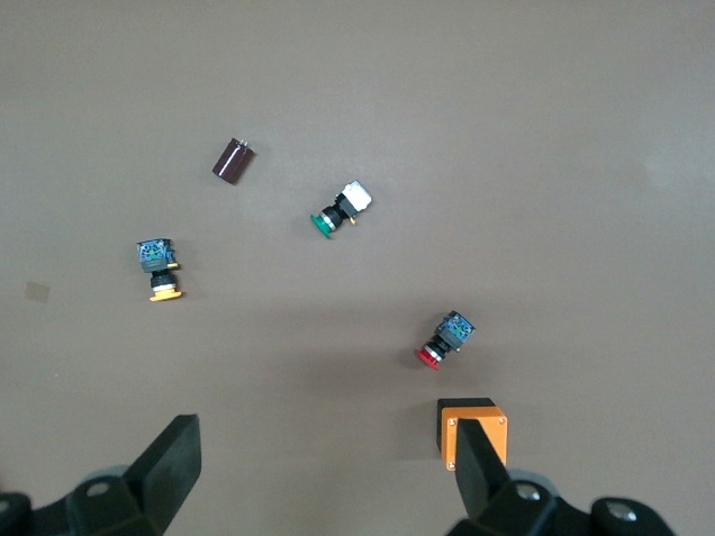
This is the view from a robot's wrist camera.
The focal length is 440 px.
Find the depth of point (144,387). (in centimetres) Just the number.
59.8
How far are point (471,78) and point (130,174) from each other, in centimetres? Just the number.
46.4
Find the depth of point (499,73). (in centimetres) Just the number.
56.6
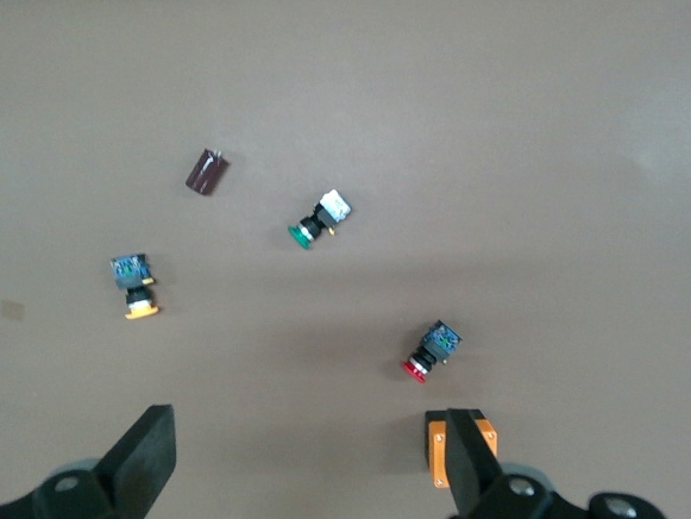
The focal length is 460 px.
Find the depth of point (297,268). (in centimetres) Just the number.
59.8
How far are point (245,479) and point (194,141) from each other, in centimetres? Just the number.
45.8
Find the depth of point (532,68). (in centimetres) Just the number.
56.8
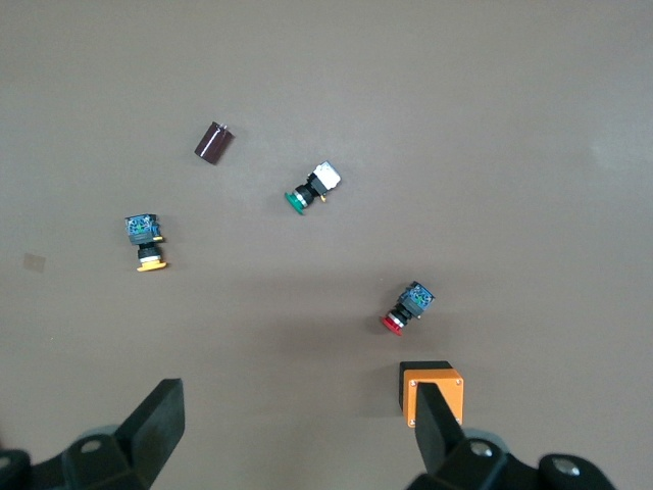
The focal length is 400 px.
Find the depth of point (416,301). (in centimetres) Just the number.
56.7
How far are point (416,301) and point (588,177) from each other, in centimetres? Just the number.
31.7
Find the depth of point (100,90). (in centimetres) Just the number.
55.0
